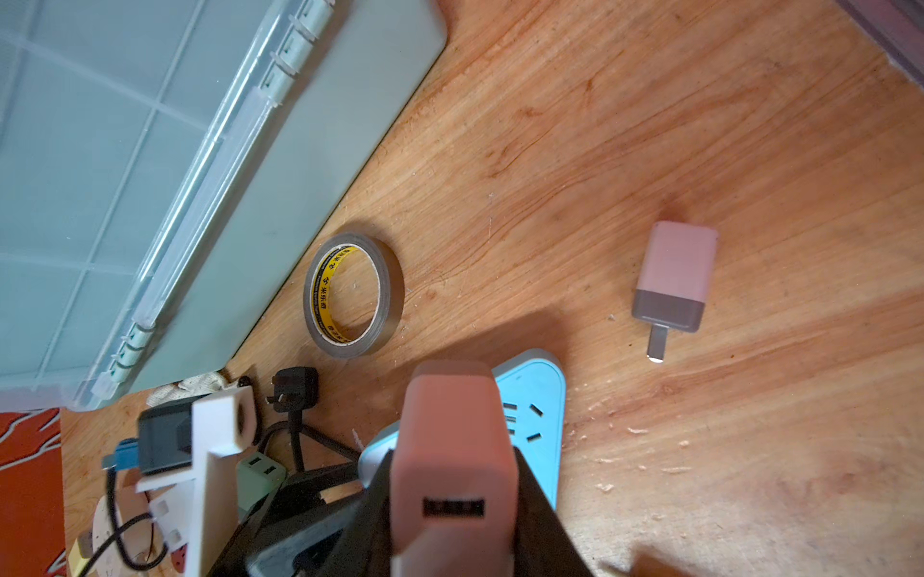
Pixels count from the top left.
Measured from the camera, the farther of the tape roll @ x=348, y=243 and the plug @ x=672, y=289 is the tape roll.
